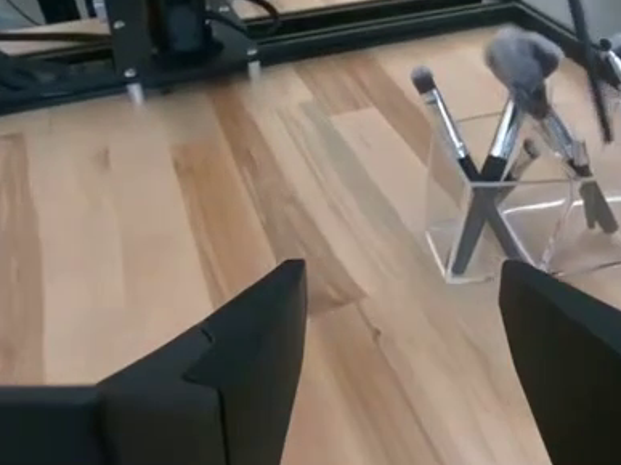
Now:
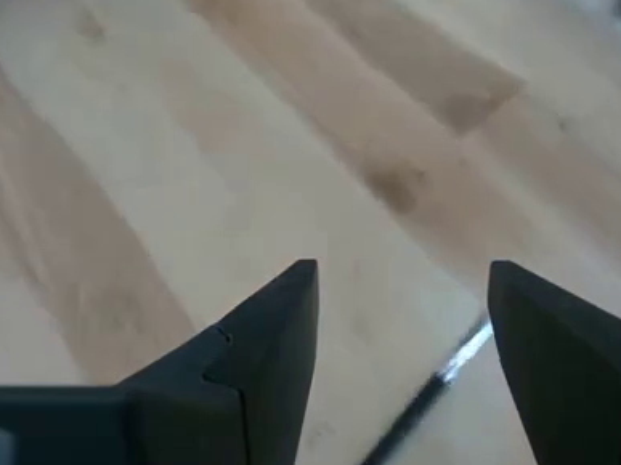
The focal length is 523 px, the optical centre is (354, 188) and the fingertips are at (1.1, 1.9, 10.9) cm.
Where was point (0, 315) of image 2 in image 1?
out of view
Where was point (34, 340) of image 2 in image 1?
out of view
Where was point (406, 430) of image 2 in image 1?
out of view
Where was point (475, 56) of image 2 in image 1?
[342, 267]
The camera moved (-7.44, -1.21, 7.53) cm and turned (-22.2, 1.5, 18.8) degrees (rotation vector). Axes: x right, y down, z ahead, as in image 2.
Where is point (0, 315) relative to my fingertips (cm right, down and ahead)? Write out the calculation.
In image 1: out of view, so can't triangulate
Estimated depth ≈ 21.6 cm
Right of the camera ≈ -14.8 cm
Down from the camera ≈ 5.3 cm
Offset = (right, down, depth) − fingertips = (-14.8, 5.3, 21.6) − (1.1, 1.9, 10.9) = (-15.9, 3.4, 10.7) cm
Between the fingers? no
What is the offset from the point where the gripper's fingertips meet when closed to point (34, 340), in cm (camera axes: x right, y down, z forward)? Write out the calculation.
In image 1: out of view, so can't triangulate
Estimated depth ≈ 20.8 cm
Right of the camera ≈ -12.9 cm
Down from the camera ≈ 6.2 cm
Offset = (right, down, depth) − fingertips = (-12.9, 6.2, 20.8) − (1.1, 1.9, 10.9) = (-14.0, 4.3, 9.9) cm
Between the fingers? no
